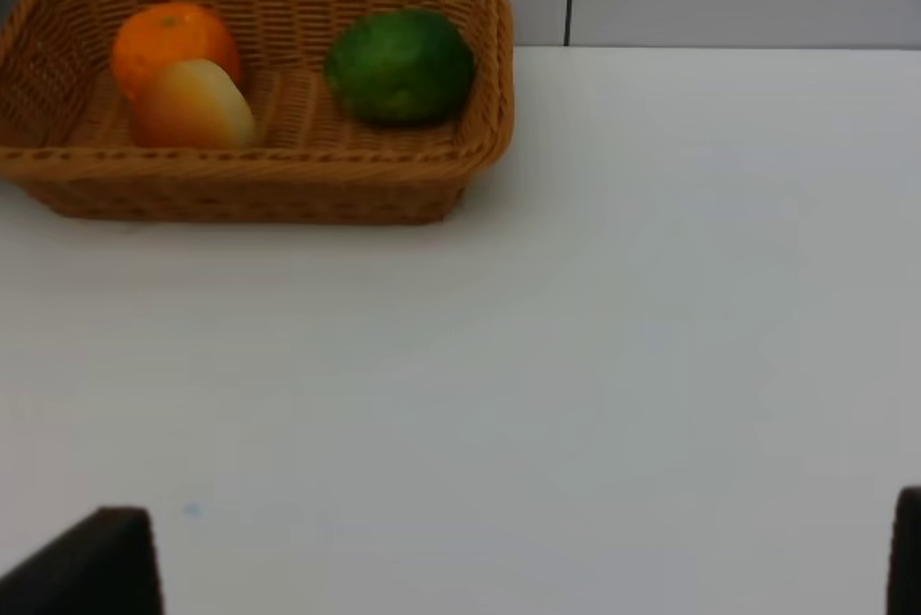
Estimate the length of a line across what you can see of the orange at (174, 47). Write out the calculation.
Physical size ≈ 6.8 cm
Endpoints: (112, 56), (233, 39)
Apparent size = √((233 − 112)² + (56 − 39)²) = 122 px
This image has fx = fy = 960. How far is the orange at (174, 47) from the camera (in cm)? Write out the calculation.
Distance = focal length × physical size ÷ apparent size = 960 × 6.8 ÷ 122 = 53.5 cm
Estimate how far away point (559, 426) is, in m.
0.454
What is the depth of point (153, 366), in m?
0.474
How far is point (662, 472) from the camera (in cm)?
43.8
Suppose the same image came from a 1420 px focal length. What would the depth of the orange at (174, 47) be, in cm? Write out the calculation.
Distance = focal length × physical size ÷ apparent size = 1420 × 6.8 ÷ 122 = 79.1 cm
